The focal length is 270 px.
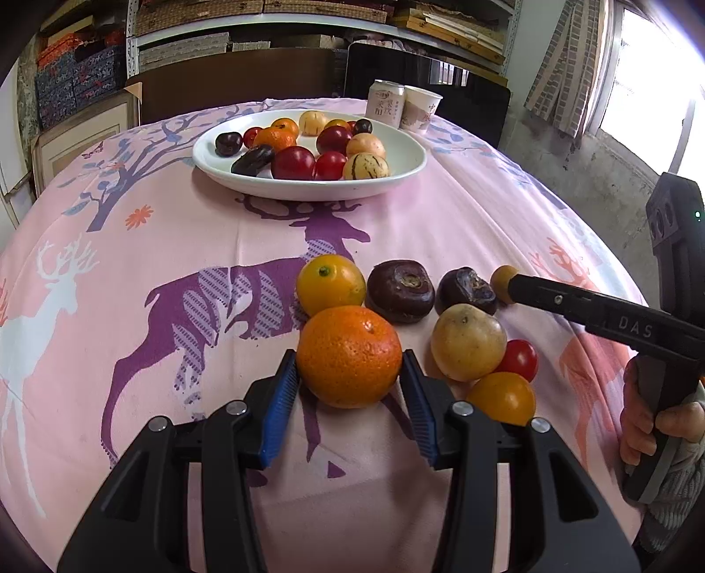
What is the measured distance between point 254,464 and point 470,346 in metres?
0.104

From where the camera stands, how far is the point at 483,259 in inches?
8.28

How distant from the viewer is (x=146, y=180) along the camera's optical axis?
231 millimetres

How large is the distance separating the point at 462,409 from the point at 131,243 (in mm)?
248

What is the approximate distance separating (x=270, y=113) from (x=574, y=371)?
1.500ft

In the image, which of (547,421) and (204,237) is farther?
(204,237)

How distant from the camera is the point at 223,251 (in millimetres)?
176

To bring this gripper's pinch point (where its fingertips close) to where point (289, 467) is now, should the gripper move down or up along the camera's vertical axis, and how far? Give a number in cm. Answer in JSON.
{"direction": "down", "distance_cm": 4.3}

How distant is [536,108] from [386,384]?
166.0 cm

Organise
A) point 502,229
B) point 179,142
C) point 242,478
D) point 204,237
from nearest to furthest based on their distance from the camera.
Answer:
point 242,478, point 204,237, point 502,229, point 179,142

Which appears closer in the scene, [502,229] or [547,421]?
[547,421]

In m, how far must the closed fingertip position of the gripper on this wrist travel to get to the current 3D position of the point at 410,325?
0.049

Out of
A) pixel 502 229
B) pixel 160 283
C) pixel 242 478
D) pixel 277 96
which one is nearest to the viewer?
pixel 242 478

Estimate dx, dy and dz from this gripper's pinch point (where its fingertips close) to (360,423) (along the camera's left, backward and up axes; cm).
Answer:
(-0.6, 1.3, -2.8)

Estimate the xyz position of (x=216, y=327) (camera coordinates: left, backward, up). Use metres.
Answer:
(0.075, -0.139, -0.021)

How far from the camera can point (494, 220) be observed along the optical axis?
257 millimetres

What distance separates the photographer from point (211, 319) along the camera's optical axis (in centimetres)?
14.2

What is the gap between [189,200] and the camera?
8.30 inches

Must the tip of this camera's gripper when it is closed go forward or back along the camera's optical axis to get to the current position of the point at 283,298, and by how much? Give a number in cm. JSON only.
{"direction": "forward", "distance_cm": 2.9}

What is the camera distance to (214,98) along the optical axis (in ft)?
2.589

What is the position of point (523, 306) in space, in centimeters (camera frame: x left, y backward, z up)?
(-13.6, -17.9, -1.2)

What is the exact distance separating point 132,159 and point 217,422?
41.6cm

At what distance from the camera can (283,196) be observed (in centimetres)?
19.6

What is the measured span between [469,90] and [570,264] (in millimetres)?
1313

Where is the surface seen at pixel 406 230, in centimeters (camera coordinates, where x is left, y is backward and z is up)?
(-4.8, -21.9, 5.0)

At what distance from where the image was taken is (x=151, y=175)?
0.782 feet

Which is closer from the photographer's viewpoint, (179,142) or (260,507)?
(260,507)
